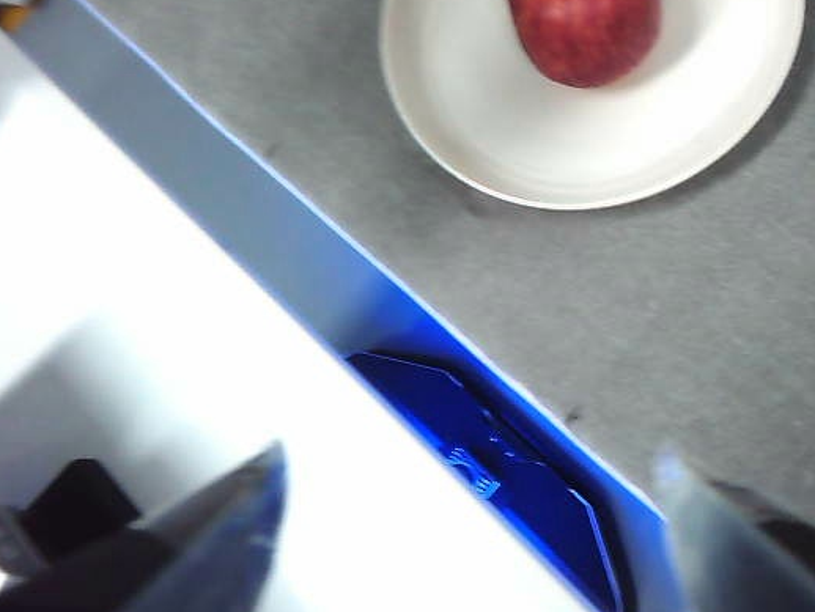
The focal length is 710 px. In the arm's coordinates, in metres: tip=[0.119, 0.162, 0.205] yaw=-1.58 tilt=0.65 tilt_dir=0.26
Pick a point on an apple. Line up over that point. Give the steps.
Apple: pixel (584, 7)
Going straight down, the gripper lands at: (558, 491)
Error right in the image: about 0.020 m
Error up in the image: about 0.198 m
Image right, in the arm's axes = (cos(yaw), sin(yaw)) = (cos(-1.58), sin(-1.58)) = (-0.009, -1.000)
Image up, in the arm's axes = (-sin(yaw), cos(yaw)) = (1.000, -0.009)
Move = error right * image right + error up * image up = 0.020 * (-0.009, -1.000) + 0.198 * (1.000, -0.009) = (0.198, -0.022) m
Goal = tip + move = (0.119, 0.162) + (0.198, -0.022) = (0.317, 0.140) m
Distance to move = sqrt(0.198^2 + (-0.022)^2) = 0.199 m
Already lined up (within 0.02 m)? 0.199 >= 0.02, so no
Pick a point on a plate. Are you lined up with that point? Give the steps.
Plate: pixel (532, 140)
Going straight down, the gripper lands at: (558, 491)
Error right in the image: about -0.010 m
Error up in the image: about 0.175 m
Image right, in the arm's axes = (cos(yaw), sin(yaw)) = (cos(-1.58), sin(-1.58)) = (-0.009, -1.000)
Image up, in the arm's axes = (-sin(yaw), cos(yaw)) = (1.000, -0.009)
Move = error right * image right + error up * image up = -0.010 * (-0.009, -1.000) + 0.175 * (1.000, -0.009) = (0.175, 0.008) m
Goal = tip + move = (0.119, 0.162) + (0.175, 0.008) = (0.294, 0.170) m
Distance to move = sqrt(0.175^2 + 0.008^2) = 0.175 m
Lined up (within 0.02 m)? 0.175 >= 0.02, so no
